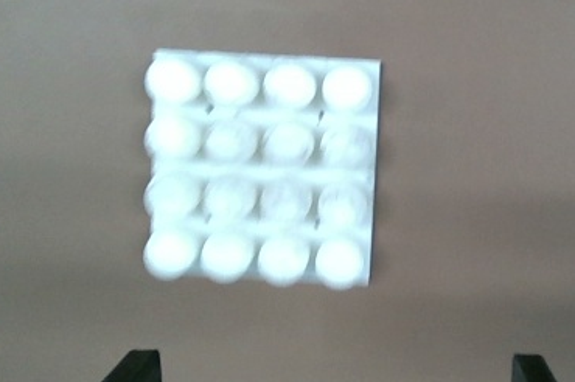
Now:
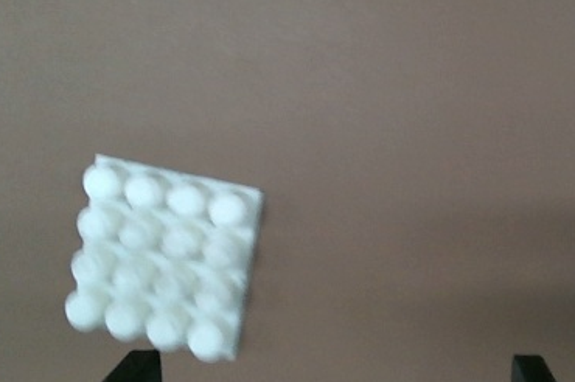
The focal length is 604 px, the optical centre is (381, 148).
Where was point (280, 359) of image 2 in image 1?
out of view
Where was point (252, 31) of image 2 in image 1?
out of view
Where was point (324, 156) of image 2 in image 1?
out of view
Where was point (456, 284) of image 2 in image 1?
out of view
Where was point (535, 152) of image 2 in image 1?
out of view
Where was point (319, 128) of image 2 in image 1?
out of view
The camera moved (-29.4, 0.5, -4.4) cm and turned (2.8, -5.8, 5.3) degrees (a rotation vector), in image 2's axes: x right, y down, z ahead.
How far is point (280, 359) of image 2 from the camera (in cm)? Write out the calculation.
Same point in image 1: out of view, so can't triangulate
Depth by eye ≈ 44.2 cm
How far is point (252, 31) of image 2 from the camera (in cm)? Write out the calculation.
Same point in image 1: out of view, so can't triangulate
Depth by eye ≈ 43.0 cm
